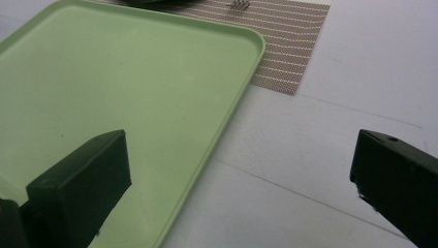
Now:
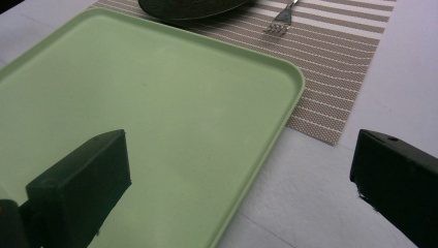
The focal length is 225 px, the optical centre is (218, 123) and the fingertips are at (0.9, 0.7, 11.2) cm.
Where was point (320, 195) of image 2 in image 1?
[283, 136]
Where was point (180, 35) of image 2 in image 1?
[151, 17]
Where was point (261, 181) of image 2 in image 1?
[232, 131]
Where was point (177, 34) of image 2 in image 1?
[148, 16]
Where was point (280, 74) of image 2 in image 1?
[243, 41]
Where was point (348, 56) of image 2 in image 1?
[303, 21]
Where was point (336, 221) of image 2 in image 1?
[297, 154]
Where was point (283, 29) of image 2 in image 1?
[246, 3]
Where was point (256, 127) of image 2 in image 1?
[224, 87]
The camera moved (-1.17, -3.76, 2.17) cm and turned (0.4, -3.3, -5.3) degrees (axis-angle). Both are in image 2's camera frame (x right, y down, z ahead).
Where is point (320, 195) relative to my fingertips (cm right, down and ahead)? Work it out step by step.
In image 1: (283, 136)
Lens distortion: small
Without the rotation = (283, 136) rotated by (-0.4, 3.3, 5.3) degrees = (296, 144)
Shift in y = 144 - 195 = -51 px
Pixels from centre = 144 - 123 = 21 px
Depth = (focal length * move down - pixels from centre * move ahead) / shift = (225 * (-3.76) - 21 * 2.17) / (-51) = (-846 - 45.57) / (-51) = -891.57 / (-51) = 17.5 cm
Right of the camera = (x - centre x) * depth / focal length = (320 - 218) * 17.5 / 225 = 7.9 cm
Down from the camera = (y - centre y) * depth / focal length = (195 - 123) * 17.5 / 225 = 5.6 cm
Offset = (right, down, depth) - fingertips = (7.9, 5.6, 17.5) - (0.9, 0.7, 11.2) = (7.0, 4.9, 6.3) cm
Would the fingertips close on that exact spot? no
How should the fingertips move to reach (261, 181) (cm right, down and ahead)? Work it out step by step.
In image 1: (232, 131)
Lens distortion: small
Without the rotation = (232, 131) rotated by (-0.4, 3.3, 5.3) degrees = (244, 134)
Shift in y = 134 - 181 = -47 px
Pixels from centre = 134 - 123 = 11 px
Depth = (focal length * move down - pixels from centre * move ahead) / shift = (225 * (-3.76) - 11 * 2.17) / (-47) = (-846 - 23.87) / (-47) = -869.87 / (-47) = 18.5 cm
Right of the camera = (x - centre x) * depth / focal length = (261 - 218) * 18.5 / 225 = 3.5 cm
Down from the camera = (y - centre y) * depth / focal length = (181 - 123) * 18.5 / 225 = 4.8 cm
Offset = (right, down, depth) - fingertips = (3.5, 4.8, 18.5) - (0.9, 0.7, 11.2) = (2.6, 4.1, 7.3) cm
Would the fingertips close on that exact spot? no
